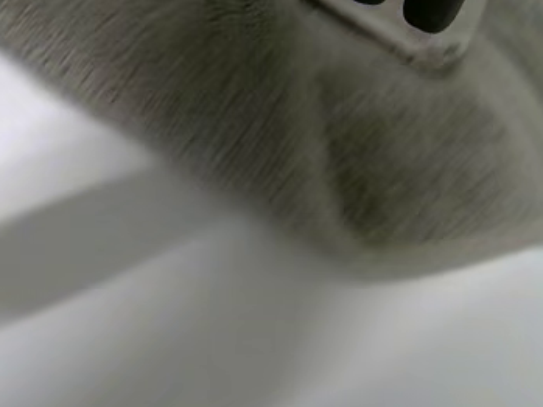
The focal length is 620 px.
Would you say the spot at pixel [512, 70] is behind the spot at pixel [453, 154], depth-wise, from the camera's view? Yes.
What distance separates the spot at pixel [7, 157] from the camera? Approximately 5.9 in.
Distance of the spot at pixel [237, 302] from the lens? Approximately 6.1 in.
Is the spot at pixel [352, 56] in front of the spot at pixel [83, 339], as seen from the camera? No.
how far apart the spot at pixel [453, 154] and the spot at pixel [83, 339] Approximately 5.2 in.
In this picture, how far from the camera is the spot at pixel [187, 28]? Approximately 7.4 in.
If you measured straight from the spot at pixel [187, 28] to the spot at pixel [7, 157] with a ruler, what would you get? Approximately 2.8 in.
